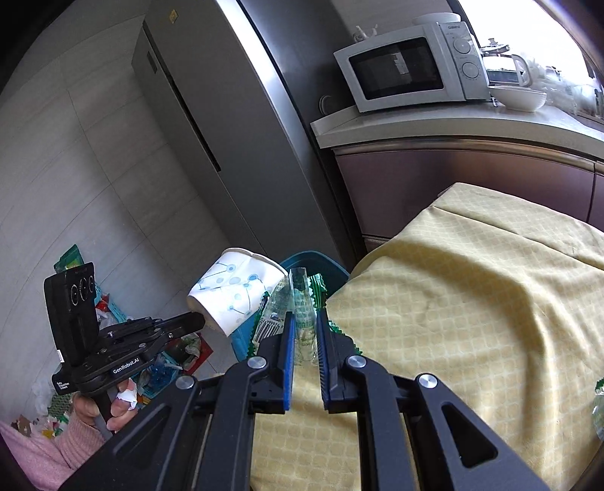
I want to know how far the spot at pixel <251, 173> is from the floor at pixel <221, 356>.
approx. 110.3 cm
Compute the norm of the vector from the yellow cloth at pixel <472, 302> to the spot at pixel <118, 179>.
approx. 148.6 cm
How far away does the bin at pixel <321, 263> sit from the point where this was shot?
approx. 39.4 cm
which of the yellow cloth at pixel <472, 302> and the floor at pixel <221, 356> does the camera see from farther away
the floor
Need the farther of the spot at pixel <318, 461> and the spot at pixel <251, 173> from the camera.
the spot at pixel <251, 173>
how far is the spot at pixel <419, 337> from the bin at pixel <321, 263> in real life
approx. 24.4 cm
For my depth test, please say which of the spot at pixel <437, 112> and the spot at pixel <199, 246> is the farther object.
the spot at pixel <199, 246>
